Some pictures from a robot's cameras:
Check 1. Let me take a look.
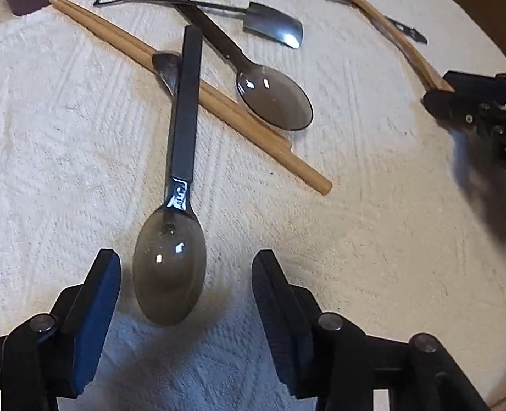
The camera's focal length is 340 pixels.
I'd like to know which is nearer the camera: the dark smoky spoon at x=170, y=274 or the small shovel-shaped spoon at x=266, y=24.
That would be the dark smoky spoon.
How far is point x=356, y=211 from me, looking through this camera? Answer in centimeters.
I'd estimate 16.8 centimetres.
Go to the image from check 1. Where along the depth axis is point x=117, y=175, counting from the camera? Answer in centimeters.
It's about 15.5 centimetres away.
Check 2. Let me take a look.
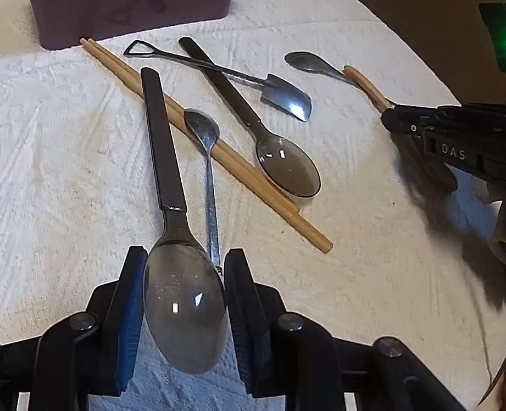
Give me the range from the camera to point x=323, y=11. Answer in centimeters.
Somewhere near 34.4 centimetres.
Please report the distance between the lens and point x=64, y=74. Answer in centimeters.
Depth: 20.4 centimetres.
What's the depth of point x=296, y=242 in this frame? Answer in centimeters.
I'd say 19.4 centimetres.
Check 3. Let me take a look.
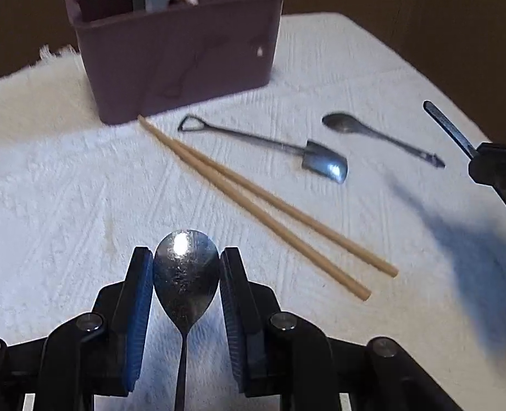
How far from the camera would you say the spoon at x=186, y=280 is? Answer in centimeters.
The spoon at x=186, y=280 sits about 11.2 centimetres away.
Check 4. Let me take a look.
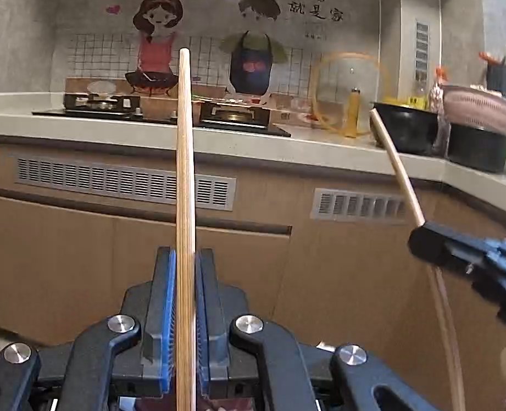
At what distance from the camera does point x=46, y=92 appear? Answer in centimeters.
Around 114.4 centimetres.
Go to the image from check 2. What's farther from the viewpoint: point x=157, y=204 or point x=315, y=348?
That's point x=157, y=204.
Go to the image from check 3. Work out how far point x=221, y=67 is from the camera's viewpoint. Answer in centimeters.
Its depth is about 28.8 centimetres.
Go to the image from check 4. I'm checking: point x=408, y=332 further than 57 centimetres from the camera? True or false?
True
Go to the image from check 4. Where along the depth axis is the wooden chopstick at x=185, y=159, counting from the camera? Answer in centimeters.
About 13.1 centimetres.
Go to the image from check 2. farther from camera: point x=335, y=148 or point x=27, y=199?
Point x=335, y=148, it's more distant.
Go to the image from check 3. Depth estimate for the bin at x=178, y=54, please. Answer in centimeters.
The bin at x=178, y=54 sits about 25.4 centimetres away.
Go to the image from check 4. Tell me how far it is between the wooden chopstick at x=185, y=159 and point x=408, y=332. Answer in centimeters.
Looks like 101.1 centimetres.
